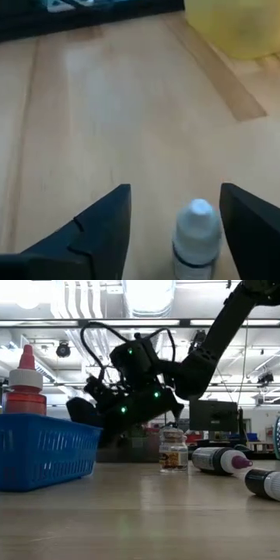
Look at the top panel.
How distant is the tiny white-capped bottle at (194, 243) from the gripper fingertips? 2.0 centimetres
